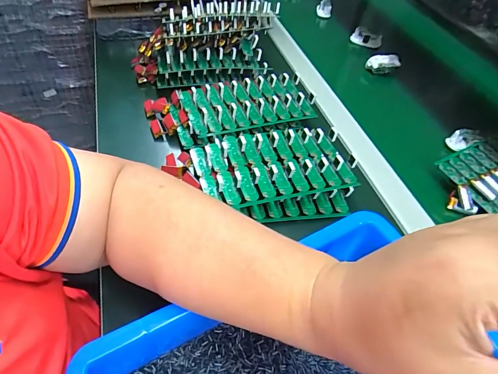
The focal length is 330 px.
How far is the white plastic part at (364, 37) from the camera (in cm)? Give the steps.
Edge pixels: (350, 35), (380, 45)
Real size ≈ 6.5 cm
Apparent size = √((380 - 350)² + (45 - 35)²) = 32 px
Distance from the camera = focal length × real size / apparent size = 330 × 6.5 / 32 = 67.0 cm
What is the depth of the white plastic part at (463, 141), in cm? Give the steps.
Edge pixels: (447, 147), (477, 130)
Real size ≈ 5.0 cm
Apparent size = √((477 - 447)² + (147 - 130)²) = 34 px
Distance from the camera = focal length × real size / apparent size = 330 × 5.0 / 34 = 48.5 cm
